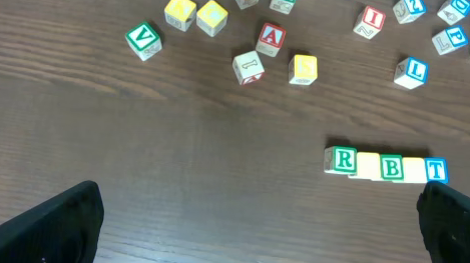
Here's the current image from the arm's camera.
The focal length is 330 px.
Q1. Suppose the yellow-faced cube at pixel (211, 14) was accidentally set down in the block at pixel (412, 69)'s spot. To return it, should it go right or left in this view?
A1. left

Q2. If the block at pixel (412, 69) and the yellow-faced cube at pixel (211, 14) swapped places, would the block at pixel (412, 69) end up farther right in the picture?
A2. no

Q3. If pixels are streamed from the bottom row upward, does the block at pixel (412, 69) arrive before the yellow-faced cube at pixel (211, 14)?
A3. yes

